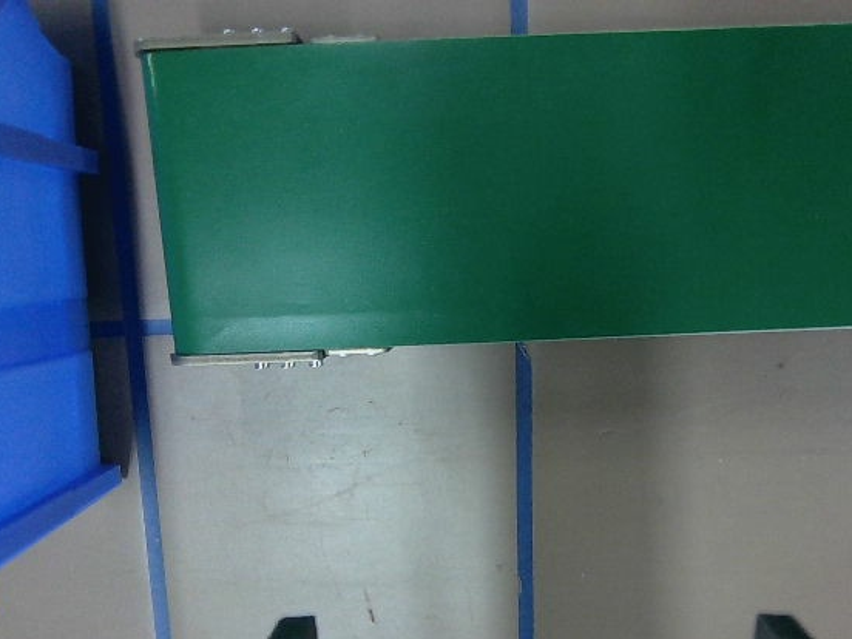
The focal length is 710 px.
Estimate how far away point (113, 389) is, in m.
0.44
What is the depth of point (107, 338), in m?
0.43
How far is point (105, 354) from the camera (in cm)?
43.6
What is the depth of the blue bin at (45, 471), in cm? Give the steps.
True size ~ 25.3 cm
Edges: (54, 50), (54, 527)
Apparent size = 527 - 50 = 477 px
Distance from the camera = focal length * true size / apparent size = 710 * 25.3 / 477 = 37.7 cm
